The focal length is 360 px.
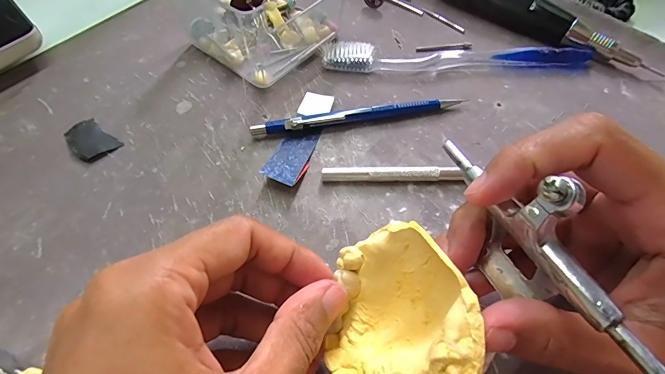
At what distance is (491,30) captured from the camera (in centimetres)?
28.8

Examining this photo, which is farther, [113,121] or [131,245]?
[113,121]

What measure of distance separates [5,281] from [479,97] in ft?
0.956

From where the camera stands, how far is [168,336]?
0.095 metres

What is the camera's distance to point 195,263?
11.2cm

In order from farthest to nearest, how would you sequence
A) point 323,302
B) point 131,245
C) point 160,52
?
point 160,52 → point 131,245 → point 323,302

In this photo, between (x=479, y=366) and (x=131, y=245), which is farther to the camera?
(x=131, y=245)

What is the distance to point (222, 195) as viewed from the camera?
20.7cm

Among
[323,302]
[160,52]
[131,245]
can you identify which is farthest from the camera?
[160,52]

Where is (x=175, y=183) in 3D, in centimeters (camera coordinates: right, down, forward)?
(-9.1, -0.2, 21.1)

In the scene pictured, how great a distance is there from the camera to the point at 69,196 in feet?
0.677

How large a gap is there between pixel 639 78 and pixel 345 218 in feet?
0.774

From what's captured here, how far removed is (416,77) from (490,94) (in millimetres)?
51

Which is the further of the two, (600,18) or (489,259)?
(600,18)

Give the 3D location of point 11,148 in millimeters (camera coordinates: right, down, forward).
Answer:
(-197, -24, 224)

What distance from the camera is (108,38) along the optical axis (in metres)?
0.281

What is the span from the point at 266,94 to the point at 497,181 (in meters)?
0.173

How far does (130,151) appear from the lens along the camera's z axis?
0.224m

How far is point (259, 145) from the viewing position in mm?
226

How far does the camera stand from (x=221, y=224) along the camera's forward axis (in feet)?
0.419

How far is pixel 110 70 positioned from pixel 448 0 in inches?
10.51

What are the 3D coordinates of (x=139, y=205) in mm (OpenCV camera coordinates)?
(-108, 10, 203)

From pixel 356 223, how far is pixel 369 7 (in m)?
0.198
